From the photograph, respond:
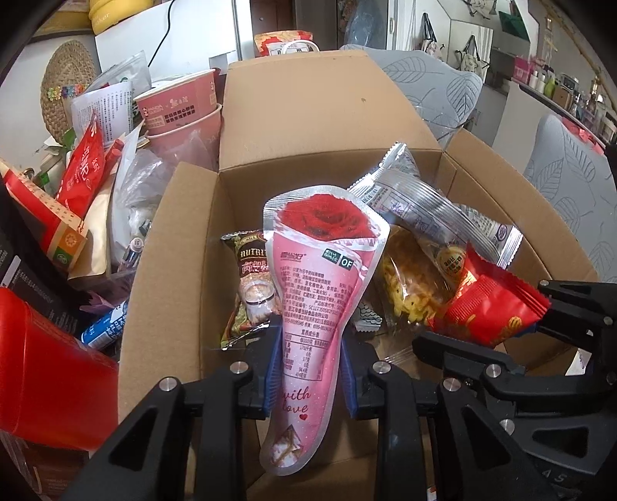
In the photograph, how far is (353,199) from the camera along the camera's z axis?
5.23 inches

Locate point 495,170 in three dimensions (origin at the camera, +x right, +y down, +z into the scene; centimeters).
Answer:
(16.7, -8.0, 14.9)

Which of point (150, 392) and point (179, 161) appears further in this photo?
point (179, 161)

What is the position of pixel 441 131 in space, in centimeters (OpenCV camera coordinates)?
(26.3, -25.3, 35.8)

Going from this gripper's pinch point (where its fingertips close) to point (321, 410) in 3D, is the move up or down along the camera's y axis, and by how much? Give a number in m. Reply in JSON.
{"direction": "down", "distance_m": 0.031}

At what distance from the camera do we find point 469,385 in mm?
72

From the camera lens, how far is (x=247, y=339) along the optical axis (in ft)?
0.39

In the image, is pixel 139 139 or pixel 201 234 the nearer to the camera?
pixel 201 234

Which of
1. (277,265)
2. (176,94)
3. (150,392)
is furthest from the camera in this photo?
(176,94)

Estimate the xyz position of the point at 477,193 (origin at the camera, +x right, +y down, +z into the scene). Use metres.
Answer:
(0.161, -0.064, 0.174)

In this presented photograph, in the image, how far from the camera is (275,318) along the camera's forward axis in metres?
0.11

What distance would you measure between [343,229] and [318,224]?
1.4cm

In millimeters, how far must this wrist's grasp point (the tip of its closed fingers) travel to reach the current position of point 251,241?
64

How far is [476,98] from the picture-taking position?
0.889 ft

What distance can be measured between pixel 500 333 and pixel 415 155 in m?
0.19

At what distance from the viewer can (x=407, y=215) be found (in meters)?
0.12

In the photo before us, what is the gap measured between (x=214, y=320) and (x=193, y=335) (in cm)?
2.4

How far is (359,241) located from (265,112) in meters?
0.18

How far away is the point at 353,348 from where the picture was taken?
3.61 inches

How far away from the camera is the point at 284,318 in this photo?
0.10 metres

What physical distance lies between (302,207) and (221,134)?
14.4 cm

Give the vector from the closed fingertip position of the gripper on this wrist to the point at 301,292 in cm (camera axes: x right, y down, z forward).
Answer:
(-0.2, -2.0, -2.3)

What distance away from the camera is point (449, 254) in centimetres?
11.9

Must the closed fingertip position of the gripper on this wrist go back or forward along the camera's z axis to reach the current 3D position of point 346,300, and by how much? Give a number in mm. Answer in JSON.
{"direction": "back", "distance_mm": 21}

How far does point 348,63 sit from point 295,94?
12.8 cm

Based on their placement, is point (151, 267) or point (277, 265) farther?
point (277, 265)

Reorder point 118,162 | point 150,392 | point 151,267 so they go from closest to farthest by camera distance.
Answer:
point 150,392
point 151,267
point 118,162
